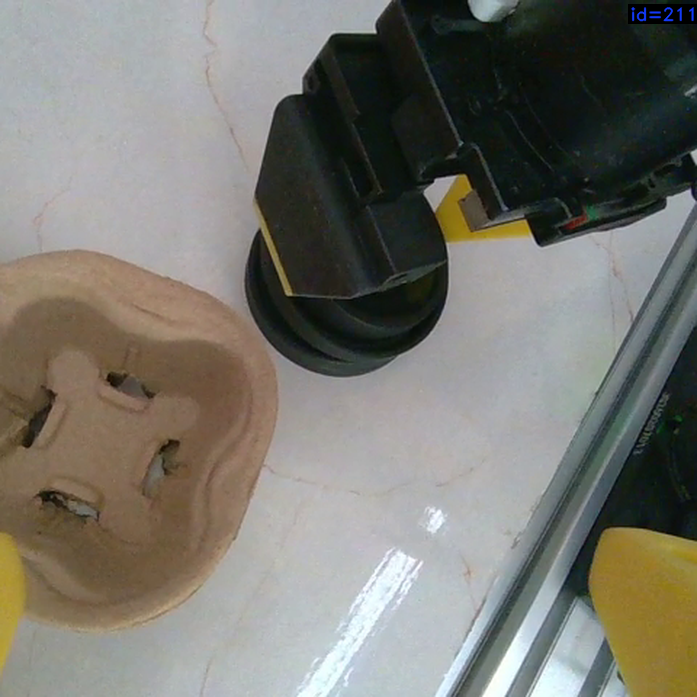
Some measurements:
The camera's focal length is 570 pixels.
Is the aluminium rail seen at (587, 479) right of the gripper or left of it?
right
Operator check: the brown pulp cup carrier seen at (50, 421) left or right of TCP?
left
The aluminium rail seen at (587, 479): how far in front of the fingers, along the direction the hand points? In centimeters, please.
approx. 16.0 centimeters
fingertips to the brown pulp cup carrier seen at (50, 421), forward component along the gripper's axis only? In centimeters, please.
approx. 10.3 centimeters
